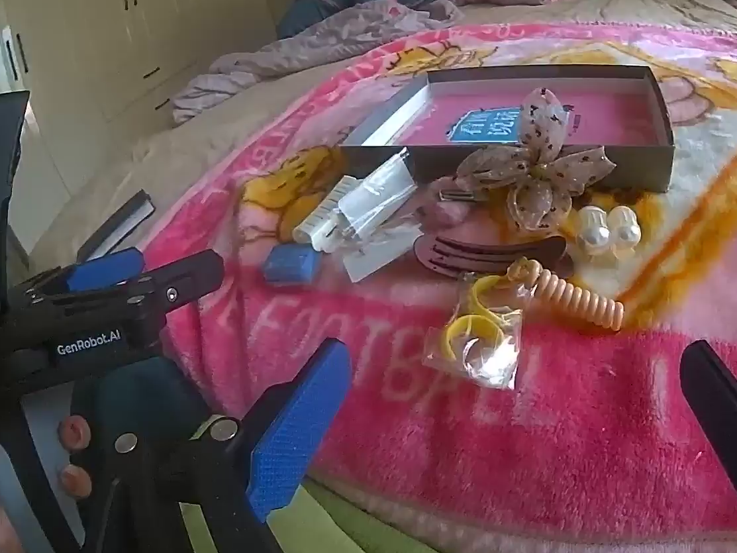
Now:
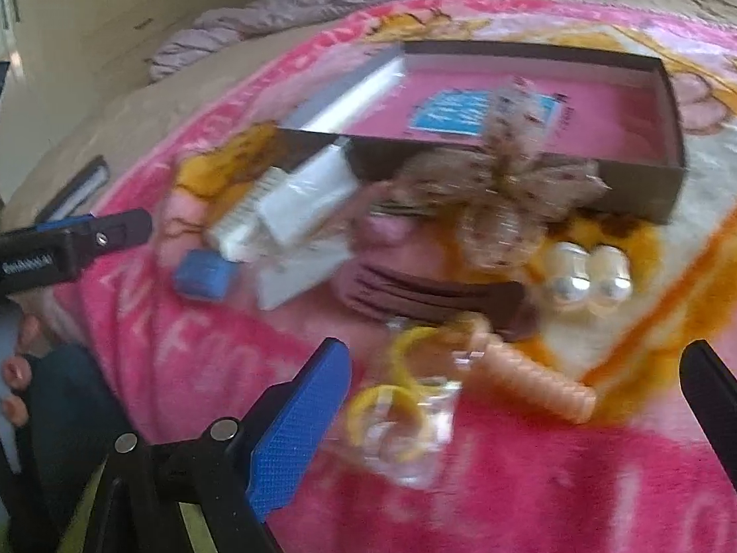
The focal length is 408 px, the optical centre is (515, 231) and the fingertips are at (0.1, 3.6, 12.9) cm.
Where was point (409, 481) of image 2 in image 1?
[495, 384]
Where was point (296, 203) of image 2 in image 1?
[369, 201]
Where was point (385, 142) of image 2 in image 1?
[437, 148]
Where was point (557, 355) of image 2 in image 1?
[592, 287]
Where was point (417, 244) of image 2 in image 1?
[473, 222]
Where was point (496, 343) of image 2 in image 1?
[549, 275]
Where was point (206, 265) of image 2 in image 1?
[297, 254]
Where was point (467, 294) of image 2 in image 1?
[519, 250]
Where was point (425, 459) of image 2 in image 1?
[504, 367]
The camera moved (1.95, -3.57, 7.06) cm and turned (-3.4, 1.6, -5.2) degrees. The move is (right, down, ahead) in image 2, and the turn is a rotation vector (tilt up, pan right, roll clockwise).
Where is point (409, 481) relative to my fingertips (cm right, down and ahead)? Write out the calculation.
Match in image 1: (495, 384)
Lens distortion: too large to triangulate
Depth: about 14.0 cm
Right of the camera: about -4.3 cm
Down from the camera: about 10.2 cm
From the fingertips = (right, down, depth) - fingertips = (-4.3, 10.2, 14.0) - (0.1, 3.6, 12.9) = (-4.4, 6.6, 1.1) cm
Between the fingers? no
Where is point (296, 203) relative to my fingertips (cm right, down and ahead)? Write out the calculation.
Match in image 1: (369, 201)
Lens distortion: too large to triangulate
Depth: about 23.9 cm
Right of the camera: about -14.3 cm
Down from the camera: about -1.8 cm
From the fingertips = (right, down, depth) - fingertips = (-14.3, -1.8, 23.9) - (0.1, 3.6, 12.9) = (-14.4, -5.4, 11.0) cm
Between the fingers? no
